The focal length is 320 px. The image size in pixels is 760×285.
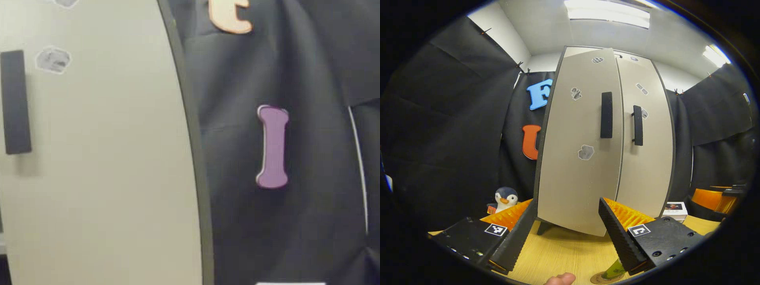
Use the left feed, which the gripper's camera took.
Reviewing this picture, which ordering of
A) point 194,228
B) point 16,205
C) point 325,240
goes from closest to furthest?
point 16,205 → point 194,228 → point 325,240

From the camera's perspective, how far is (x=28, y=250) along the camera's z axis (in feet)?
1.001

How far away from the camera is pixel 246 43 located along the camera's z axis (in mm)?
1093

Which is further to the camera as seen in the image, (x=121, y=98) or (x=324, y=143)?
(x=324, y=143)

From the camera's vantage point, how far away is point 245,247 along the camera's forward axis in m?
0.952

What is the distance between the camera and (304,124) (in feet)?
3.474

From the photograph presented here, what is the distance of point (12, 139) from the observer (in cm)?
32.1

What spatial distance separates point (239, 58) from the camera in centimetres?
107.0

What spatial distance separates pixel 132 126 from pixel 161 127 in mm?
37

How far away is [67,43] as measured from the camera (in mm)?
380

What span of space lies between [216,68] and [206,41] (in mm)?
123

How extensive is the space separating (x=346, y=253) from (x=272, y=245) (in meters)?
0.325

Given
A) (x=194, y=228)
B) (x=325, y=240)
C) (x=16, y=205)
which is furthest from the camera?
(x=325, y=240)

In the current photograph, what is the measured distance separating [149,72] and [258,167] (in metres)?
0.674

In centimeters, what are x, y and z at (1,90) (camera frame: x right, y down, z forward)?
(-22.2, -8.1, 32.8)

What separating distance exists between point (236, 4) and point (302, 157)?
0.691m

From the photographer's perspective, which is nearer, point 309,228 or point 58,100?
point 58,100

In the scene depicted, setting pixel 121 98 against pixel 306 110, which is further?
pixel 306 110

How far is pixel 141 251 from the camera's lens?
35.9 cm

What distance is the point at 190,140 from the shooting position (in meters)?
0.417

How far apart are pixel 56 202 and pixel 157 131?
162 millimetres

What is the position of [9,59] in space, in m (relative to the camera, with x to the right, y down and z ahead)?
(-0.217, -0.131, 0.340)

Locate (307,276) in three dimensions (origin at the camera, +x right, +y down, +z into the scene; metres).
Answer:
(0.460, 0.497, 0.979)
